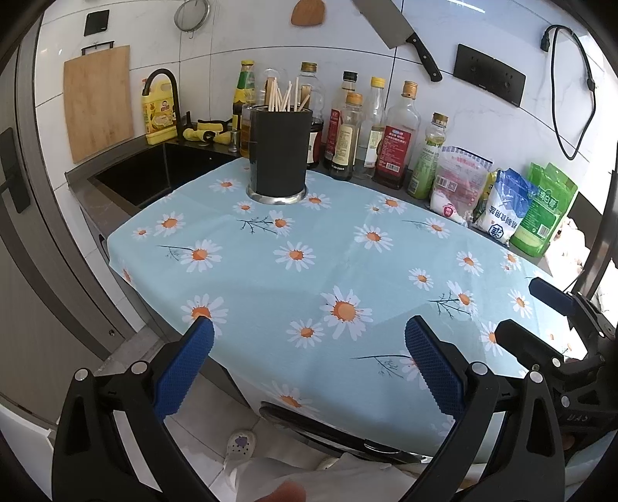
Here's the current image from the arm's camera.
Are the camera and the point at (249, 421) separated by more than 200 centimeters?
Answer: no
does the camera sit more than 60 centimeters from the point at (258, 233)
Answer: no
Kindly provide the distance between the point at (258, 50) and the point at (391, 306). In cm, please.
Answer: 72.9
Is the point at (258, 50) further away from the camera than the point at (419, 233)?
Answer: yes
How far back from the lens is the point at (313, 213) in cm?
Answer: 40.5
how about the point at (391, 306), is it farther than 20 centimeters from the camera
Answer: yes
